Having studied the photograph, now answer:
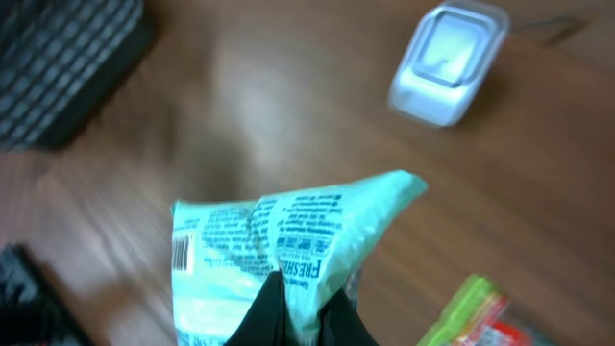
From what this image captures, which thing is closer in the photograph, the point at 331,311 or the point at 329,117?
the point at 331,311

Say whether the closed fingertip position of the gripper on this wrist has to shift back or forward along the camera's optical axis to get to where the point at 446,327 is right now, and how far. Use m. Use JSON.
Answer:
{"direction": "forward", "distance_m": 0.272}

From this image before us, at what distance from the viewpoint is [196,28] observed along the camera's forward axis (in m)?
0.577

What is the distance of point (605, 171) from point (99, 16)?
0.748 metres

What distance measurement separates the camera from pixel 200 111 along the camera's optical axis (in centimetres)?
52.3

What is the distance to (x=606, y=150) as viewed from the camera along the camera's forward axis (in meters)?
0.392

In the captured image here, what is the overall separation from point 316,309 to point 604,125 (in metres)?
0.515

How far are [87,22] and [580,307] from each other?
766 millimetres

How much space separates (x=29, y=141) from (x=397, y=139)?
0.595 metres

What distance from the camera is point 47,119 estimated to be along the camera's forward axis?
51.8 cm

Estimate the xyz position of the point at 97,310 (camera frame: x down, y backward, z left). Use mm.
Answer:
(208, -462, 310)

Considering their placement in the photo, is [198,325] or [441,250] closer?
[198,325]

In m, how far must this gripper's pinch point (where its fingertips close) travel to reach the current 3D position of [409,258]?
0.343

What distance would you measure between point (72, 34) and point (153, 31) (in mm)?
151

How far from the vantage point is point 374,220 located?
0.084 m

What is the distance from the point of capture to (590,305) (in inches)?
13.84

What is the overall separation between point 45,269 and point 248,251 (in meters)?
0.575

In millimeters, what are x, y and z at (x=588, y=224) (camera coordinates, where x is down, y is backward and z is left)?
(63, -373, -343)

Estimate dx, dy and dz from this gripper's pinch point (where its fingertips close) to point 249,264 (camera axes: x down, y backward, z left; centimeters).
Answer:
(-0.4, -0.8, 1.8)

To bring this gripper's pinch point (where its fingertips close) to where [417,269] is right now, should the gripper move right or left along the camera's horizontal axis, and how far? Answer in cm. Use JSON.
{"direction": "right", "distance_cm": 14.4}

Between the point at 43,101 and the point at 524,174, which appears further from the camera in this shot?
the point at 43,101

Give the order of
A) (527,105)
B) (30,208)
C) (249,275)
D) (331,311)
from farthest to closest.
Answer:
1. (30,208)
2. (527,105)
3. (249,275)
4. (331,311)

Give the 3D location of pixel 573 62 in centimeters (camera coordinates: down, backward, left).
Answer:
(-15.1, -42.9, -37.3)

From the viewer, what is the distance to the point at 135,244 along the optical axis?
0.479 m

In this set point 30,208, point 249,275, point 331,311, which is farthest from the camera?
point 30,208

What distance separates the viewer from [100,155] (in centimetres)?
53.9

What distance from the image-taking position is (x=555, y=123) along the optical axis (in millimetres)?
412
